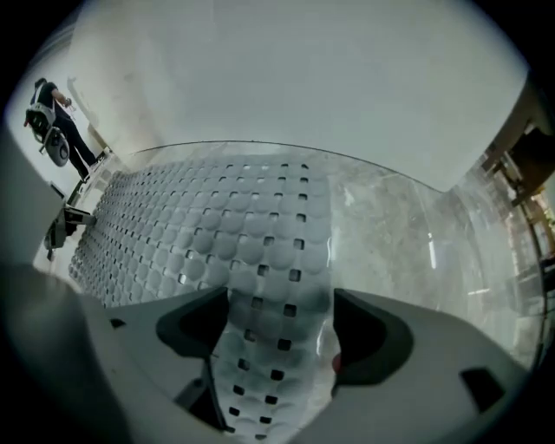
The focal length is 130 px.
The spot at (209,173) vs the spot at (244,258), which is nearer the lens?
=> The spot at (244,258).
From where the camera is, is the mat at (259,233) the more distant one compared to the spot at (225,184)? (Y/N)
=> N.
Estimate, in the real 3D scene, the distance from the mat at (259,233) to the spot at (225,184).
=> Around 7.0 centimetres.
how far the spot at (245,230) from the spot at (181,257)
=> Around 7.0 centimetres.
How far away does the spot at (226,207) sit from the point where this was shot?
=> Around 12.2 centimetres.
